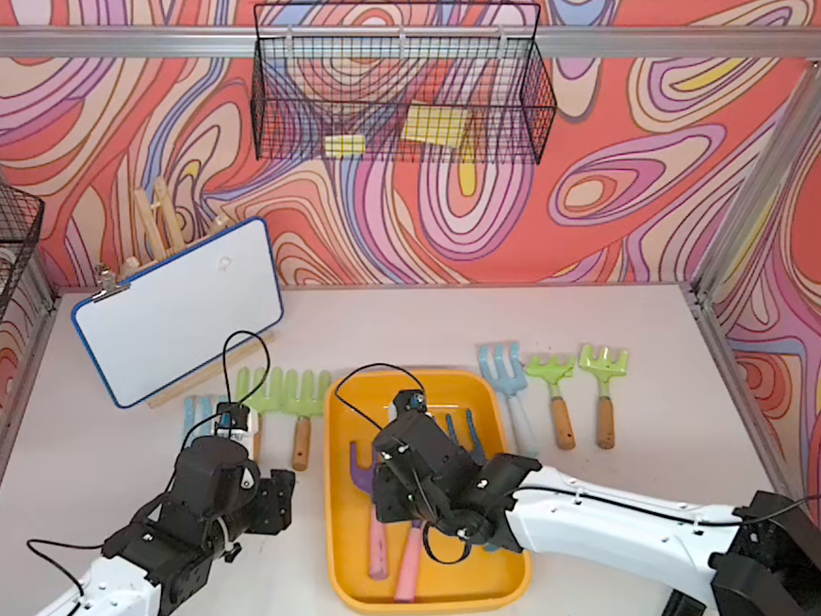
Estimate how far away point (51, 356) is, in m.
1.15
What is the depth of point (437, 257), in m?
1.22
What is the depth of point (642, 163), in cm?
108.6
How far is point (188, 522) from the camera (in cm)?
64.5
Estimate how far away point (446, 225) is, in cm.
117.6
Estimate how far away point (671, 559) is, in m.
0.49
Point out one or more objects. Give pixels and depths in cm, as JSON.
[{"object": "wooden utensils behind whiteboard", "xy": [154, 227], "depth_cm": 90.7}, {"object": "yellow sponge in basket", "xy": [444, 125], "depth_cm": 91.4}, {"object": "blue framed whiteboard", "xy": [221, 286], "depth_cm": 92.3}]
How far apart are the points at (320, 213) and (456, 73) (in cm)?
31.2
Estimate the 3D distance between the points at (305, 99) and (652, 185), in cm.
57.2
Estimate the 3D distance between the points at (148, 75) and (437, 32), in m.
0.41
